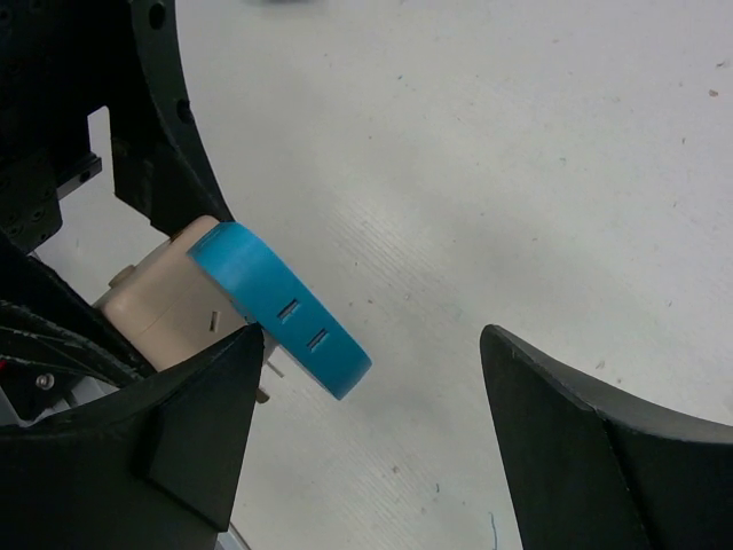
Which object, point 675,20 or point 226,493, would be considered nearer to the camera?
point 226,493

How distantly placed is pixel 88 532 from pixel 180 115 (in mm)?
143

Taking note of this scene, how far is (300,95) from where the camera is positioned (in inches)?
16.22

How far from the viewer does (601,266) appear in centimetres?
32.8

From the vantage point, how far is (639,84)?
358mm

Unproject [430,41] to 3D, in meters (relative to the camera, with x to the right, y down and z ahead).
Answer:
(0.049, -0.217, 0.403)

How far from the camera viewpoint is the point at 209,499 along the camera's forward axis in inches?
4.02

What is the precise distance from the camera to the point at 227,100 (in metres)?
0.426

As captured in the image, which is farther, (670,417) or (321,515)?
(321,515)

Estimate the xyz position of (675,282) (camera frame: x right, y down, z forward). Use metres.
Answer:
(0.212, 0.000, 0.316)

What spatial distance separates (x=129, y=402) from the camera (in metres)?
0.083

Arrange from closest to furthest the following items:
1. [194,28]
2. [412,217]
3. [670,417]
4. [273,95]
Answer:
[670,417] → [412,217] → [273,95] → [194,28]

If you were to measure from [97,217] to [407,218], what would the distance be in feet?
0.953

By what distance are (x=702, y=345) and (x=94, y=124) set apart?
51.2 cm

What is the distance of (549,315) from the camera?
0.326 m

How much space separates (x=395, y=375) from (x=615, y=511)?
0.885 ft

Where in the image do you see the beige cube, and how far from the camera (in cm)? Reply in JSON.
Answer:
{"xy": [160, 298], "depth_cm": 15.2}

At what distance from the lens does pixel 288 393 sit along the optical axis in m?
0.344
